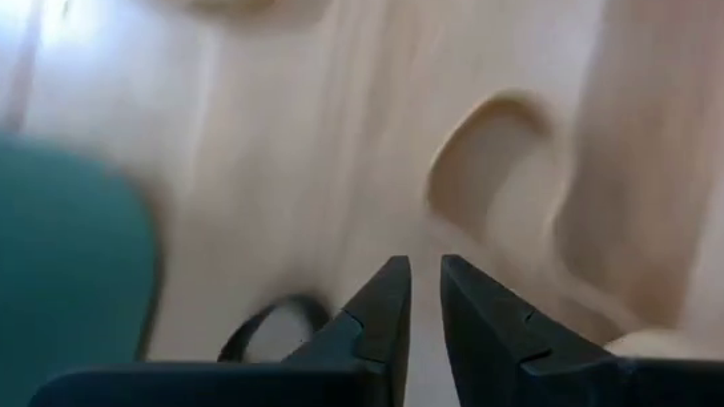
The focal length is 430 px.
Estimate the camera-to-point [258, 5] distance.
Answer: 16.5 cm
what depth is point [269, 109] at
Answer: 16.4 cm
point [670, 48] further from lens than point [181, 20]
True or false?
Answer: false
